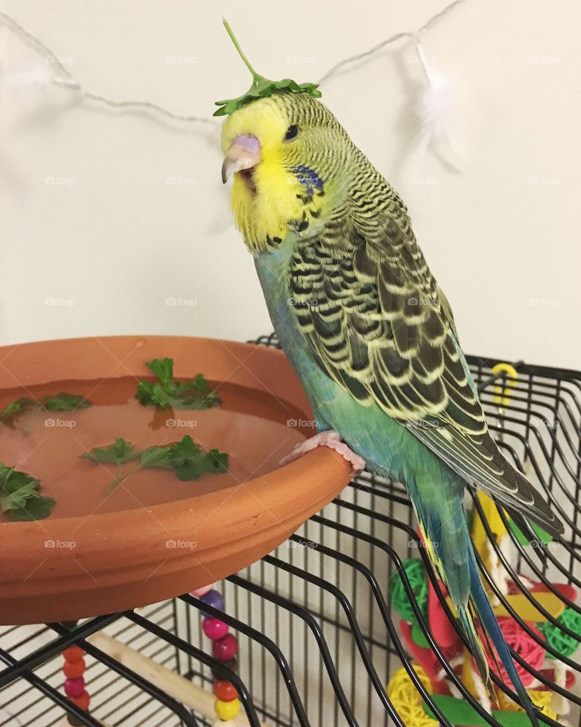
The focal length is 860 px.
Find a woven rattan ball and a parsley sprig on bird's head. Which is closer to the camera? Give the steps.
Woven rattan ball: at (417, 588), depth ≈ 29.2 cm
Parsley sprig on bird's head: at (261, 86), depth ≈ 22.3 cm
Depths: 22.3 < 29.2
Closer: parsley sprig on bird's head
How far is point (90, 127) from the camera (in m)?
0.37
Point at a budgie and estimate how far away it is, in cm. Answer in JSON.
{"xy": [371, 331], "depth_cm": 22.4}
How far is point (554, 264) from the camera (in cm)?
31.4
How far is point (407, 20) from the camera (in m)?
0.32
